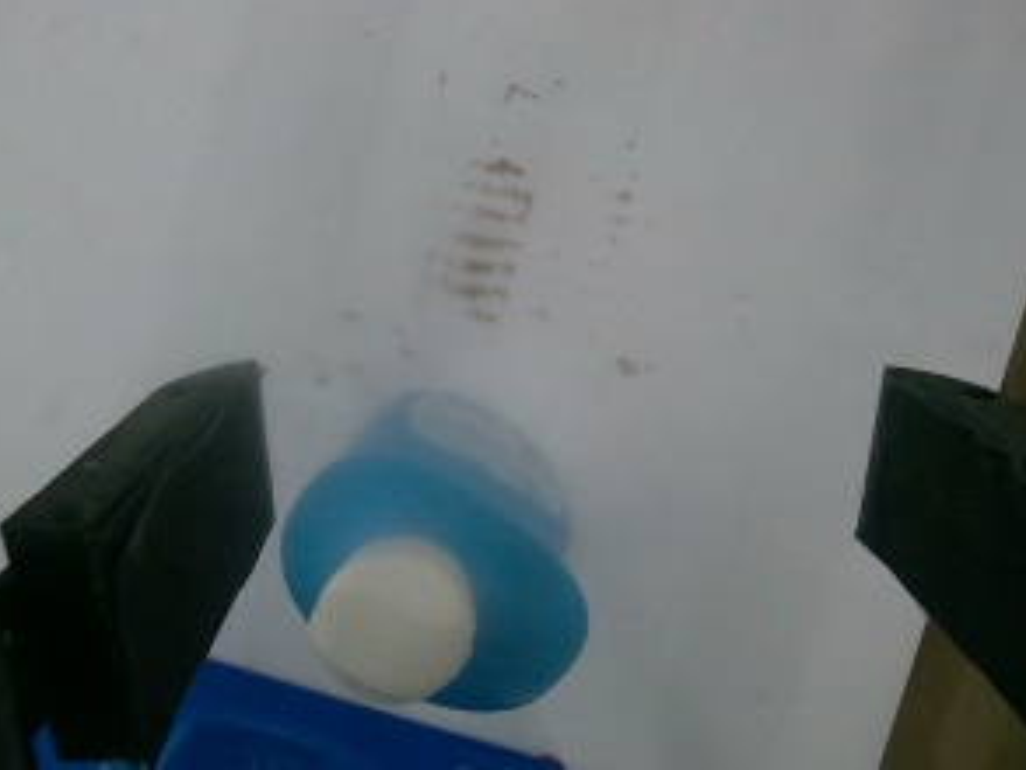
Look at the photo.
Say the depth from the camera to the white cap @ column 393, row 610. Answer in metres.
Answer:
0.151 metres
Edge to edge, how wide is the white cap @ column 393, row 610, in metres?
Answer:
0.033 metres
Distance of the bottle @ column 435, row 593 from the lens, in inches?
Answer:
6.1 inches
